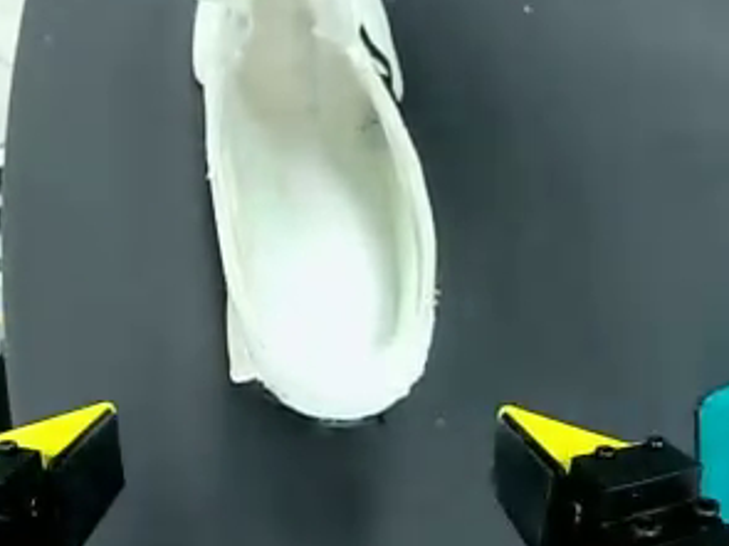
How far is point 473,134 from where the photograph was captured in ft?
0.98

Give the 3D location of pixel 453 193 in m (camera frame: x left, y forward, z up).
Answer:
(-0.050, 0.291, 0.044)

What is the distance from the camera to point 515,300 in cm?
28.6

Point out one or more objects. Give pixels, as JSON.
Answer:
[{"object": "shoe", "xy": [300, 218]}]

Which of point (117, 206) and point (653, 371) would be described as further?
point (653, 371)

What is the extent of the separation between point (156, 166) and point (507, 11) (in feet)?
0.83

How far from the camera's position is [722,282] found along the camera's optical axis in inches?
12.45

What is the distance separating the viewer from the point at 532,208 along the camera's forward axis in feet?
0.98

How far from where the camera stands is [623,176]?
1.028ft

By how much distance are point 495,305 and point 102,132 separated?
24.3cm

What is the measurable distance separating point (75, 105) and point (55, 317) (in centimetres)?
12.6

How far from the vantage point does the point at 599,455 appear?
3.16 inches

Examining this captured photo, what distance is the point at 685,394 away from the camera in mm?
297

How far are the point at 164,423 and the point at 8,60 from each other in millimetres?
1230

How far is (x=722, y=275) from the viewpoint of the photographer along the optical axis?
1.042 feet

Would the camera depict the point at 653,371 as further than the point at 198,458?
Yes

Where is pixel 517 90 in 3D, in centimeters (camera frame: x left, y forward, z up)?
(-10.0, 31.0, 11.4)

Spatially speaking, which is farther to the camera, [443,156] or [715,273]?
[715,273]
